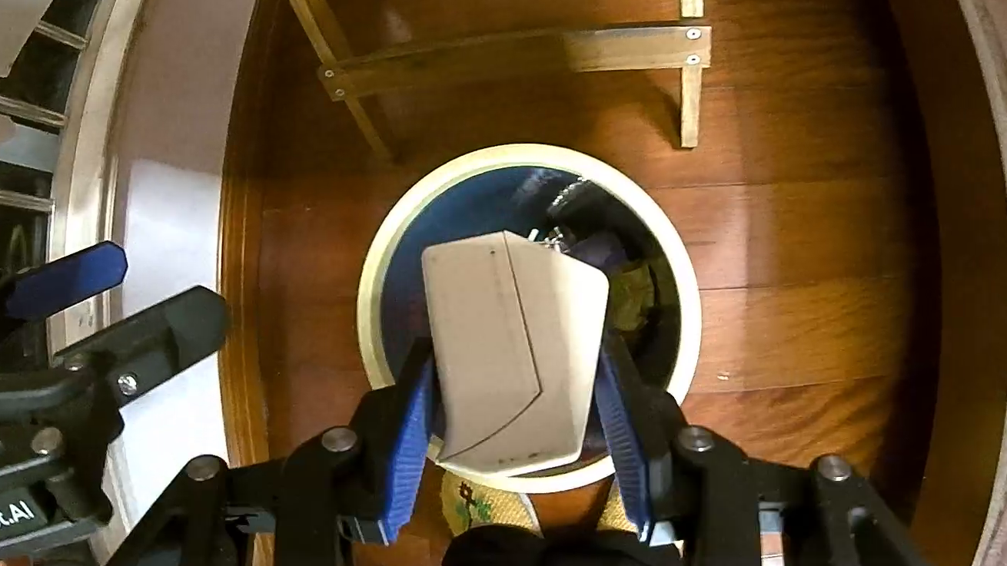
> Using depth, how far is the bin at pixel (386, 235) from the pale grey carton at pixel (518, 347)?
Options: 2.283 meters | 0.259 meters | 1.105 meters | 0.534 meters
0.259 meters
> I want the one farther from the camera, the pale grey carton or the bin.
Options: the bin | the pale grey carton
the bin
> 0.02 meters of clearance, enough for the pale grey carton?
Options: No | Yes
No
